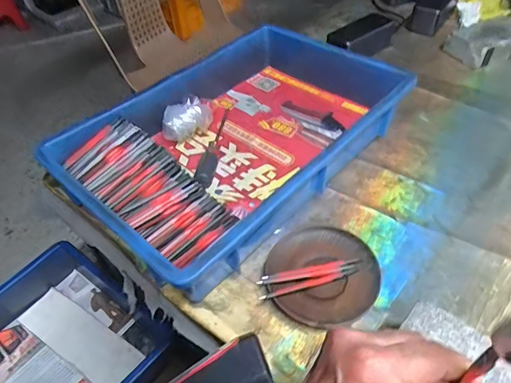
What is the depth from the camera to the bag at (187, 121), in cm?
55.9
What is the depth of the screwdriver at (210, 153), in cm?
54.3
